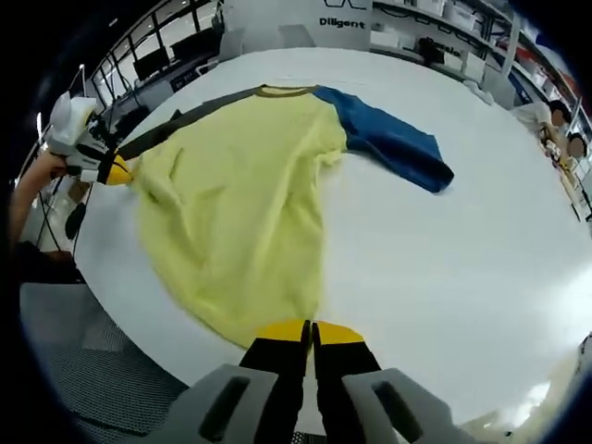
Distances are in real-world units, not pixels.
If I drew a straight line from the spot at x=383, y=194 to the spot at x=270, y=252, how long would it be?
12.4 cm
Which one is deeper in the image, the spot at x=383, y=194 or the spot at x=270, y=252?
the spot at x=383, y=194
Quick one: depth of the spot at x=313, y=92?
29.9 cm
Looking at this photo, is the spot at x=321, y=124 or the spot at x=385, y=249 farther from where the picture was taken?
the spot at x=321, y=124
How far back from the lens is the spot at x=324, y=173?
20.0 cm
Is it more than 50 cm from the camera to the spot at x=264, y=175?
nope
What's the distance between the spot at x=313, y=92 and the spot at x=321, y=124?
13.8 cm
